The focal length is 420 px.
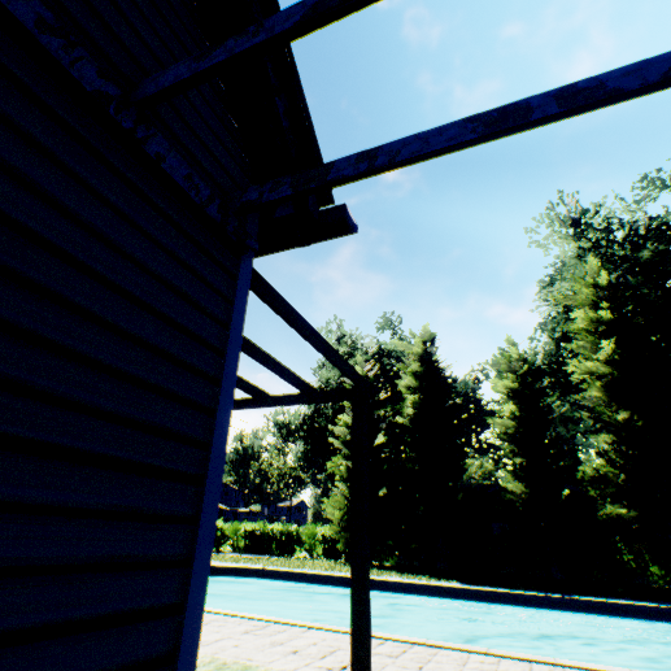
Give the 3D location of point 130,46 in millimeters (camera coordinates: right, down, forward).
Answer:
(-1021, -1438, 1901)

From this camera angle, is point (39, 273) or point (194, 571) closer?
point (39, 273)

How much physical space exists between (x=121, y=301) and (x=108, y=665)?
1.31m

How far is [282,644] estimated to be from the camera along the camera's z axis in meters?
5.90

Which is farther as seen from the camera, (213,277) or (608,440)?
(608,440)

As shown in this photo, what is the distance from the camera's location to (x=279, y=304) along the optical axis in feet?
12.0

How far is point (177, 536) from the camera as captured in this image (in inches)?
72.6

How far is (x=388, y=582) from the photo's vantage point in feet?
52.4

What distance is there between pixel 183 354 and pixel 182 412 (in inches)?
10.7

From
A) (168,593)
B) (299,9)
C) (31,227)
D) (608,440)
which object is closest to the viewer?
(31,227)

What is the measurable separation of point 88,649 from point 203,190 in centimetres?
204

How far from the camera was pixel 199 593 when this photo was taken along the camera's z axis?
1.91 metres

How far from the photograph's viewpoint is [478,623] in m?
14.6

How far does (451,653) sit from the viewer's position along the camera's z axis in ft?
20.0

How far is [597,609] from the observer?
13725 mm

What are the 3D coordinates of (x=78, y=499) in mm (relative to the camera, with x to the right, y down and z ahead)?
(-899, 564, 1432)

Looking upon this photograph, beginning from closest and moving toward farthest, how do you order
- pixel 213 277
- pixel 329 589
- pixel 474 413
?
pixel 213 277 < pixel 329 589 < pixel 474 413

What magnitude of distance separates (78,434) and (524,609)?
16802mm

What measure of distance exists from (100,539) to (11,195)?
1.24 meters

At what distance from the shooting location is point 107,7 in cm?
179

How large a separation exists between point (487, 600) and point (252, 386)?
1338 centimetres

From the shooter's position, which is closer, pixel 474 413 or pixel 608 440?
pixel 608 440

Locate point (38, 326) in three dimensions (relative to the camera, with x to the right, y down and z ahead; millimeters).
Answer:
(-1017, -34, 1353)
